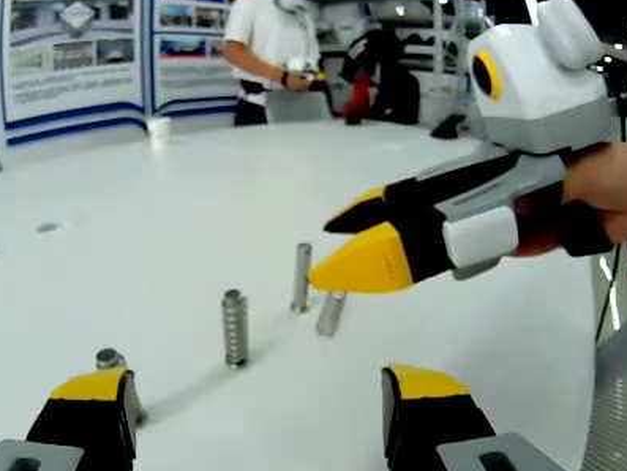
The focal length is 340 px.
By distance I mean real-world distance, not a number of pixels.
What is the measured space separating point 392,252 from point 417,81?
244.1 cm

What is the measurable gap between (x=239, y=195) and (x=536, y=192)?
45.2 centimetres

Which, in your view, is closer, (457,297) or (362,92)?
(457,297)

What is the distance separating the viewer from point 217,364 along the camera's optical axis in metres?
0.210

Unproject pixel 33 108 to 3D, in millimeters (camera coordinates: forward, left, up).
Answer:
(1357, 1623, 748)

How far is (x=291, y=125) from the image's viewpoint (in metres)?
1.371

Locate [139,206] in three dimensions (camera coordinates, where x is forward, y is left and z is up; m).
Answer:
(0.458, 0.262, 0.043)

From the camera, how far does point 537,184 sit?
0.123 meters

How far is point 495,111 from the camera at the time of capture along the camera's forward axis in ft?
0.515

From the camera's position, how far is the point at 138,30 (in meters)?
1.682

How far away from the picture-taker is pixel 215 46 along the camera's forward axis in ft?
7.164

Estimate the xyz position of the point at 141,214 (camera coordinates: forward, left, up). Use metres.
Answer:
(0.430, 0.243, 0.029)

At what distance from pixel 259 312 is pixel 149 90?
223.0cm

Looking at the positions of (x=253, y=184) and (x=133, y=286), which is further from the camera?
(x=253, y=184)

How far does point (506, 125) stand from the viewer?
0.151m

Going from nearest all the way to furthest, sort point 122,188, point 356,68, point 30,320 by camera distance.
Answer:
point 30,320 < point 122,188 < point 356,68

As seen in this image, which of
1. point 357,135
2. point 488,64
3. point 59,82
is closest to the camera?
point 488,64

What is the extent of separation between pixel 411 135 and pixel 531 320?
46.20 inches

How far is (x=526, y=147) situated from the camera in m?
0.137

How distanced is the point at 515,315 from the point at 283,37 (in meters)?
1.490

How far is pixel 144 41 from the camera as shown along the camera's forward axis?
1.752m

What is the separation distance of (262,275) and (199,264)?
2.66 inches

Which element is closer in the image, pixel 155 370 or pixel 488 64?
pixel 488 64
